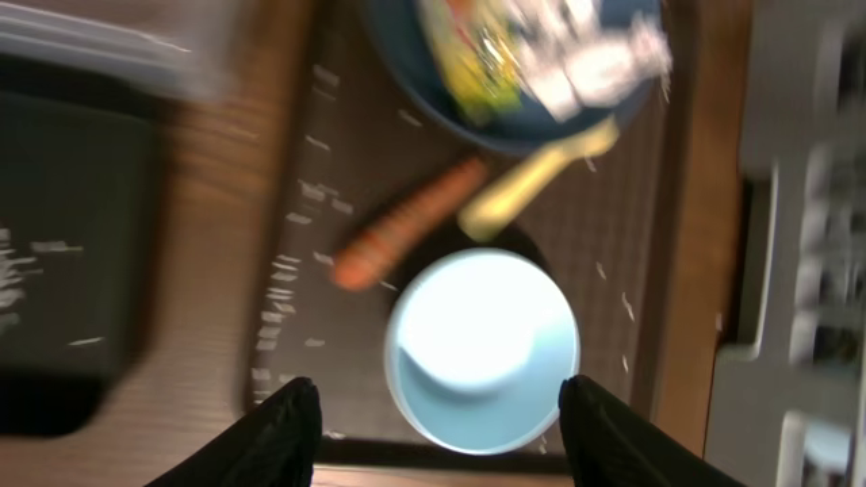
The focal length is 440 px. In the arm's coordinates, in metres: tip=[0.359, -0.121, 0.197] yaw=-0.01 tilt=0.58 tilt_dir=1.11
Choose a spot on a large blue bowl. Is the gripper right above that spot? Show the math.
Large blue bowl: pixel (524, 129)
Where the gripper would land: (351, 311)
Error right in the picture: about 0.112 m
Error up in the picture: about 0.125 m
Picture right, in the arm's axes = (cos(yaw), sin(yaw)) = (cos(-0.01), sin(-0.01)) = (1.000, -0.010)
Picture up, in the arm's axes = (-sin(yaw), cos(yaw)) = (0.010, 1.000)
Move = error right * picture right + error up * picture up = 0.112 * (1.000, -0.010) + 0.125 * (0.010, 1.000) = (0.113, 0.124) m
Goal = tip + move = (0.359, -0.121) + (0.113, 0.124) = (0.472, 0.003) m
Distance to move = sqrt(0.113^2 + 0.124^2) = 0.168 m
Lined up (within 0.02 m)? 0.168 >= 0.02, so no
